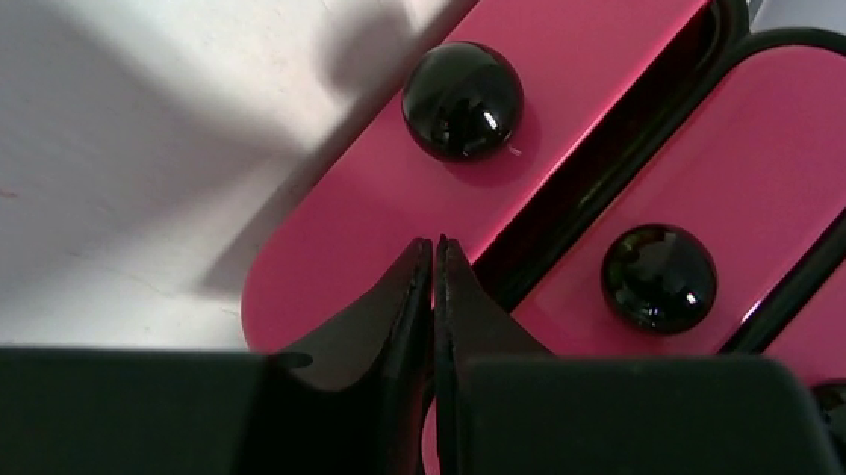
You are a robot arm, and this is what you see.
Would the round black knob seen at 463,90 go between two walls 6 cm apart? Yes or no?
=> Yes.
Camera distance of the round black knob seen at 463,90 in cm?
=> The camera is 14 cm from the round black knob seen at 463,90.
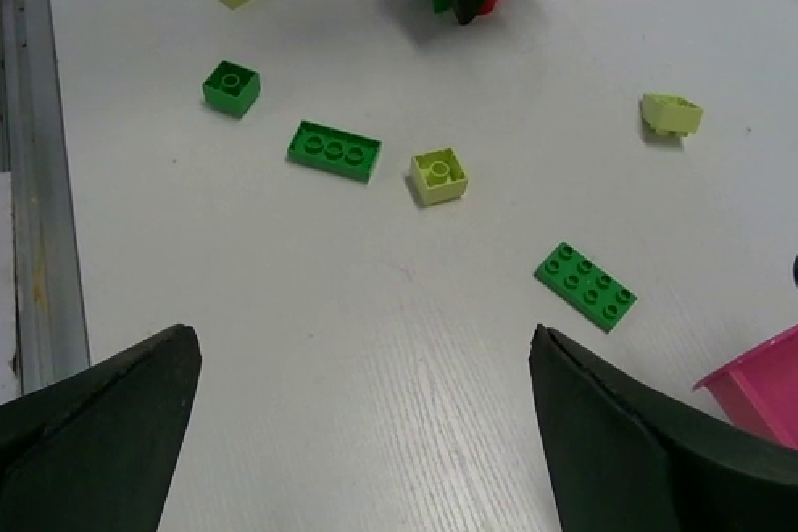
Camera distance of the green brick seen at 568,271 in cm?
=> The camera is 43 cm from the green brick seen at 568,271.
